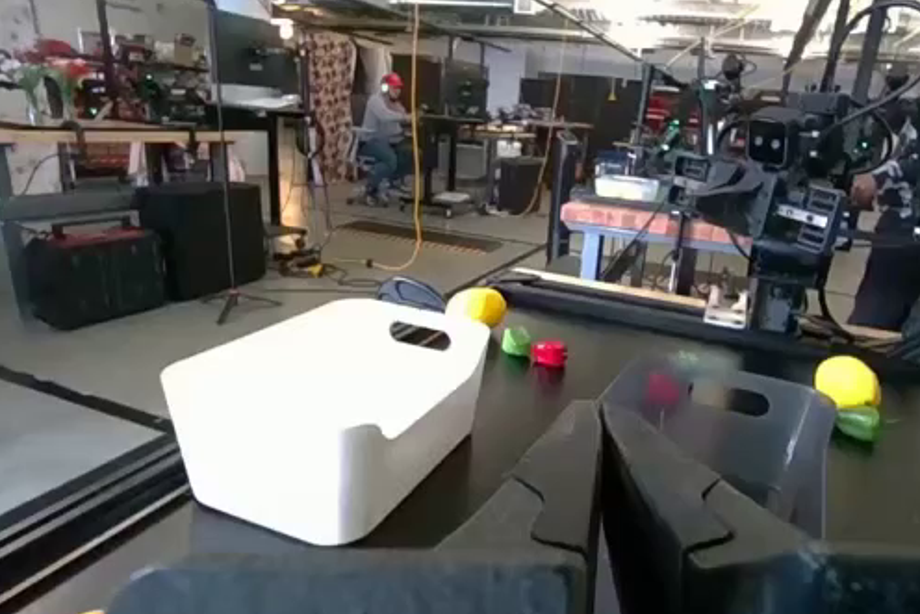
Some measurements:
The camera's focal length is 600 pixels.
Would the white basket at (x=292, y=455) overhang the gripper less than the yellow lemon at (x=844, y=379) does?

No.

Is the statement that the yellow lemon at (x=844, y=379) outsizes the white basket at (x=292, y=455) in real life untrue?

Yes.

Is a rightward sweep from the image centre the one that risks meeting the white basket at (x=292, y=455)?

No.

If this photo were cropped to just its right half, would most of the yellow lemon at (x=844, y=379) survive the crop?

Yes.

